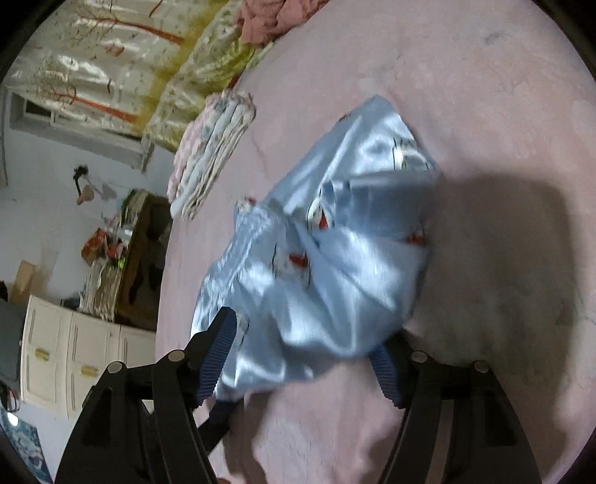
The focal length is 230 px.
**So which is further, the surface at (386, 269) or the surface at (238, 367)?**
the surface at (238, 367)

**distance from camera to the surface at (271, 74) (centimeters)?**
45.6 centimeters

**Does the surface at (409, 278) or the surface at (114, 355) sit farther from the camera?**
the surface at (114, 355)

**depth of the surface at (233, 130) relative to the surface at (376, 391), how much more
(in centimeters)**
34.0 centimeters

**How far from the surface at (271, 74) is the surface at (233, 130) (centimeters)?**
20.3 centimeters

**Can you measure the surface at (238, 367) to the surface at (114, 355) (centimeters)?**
132.9 centimeters

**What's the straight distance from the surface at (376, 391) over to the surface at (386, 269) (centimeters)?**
6.2 centimeters

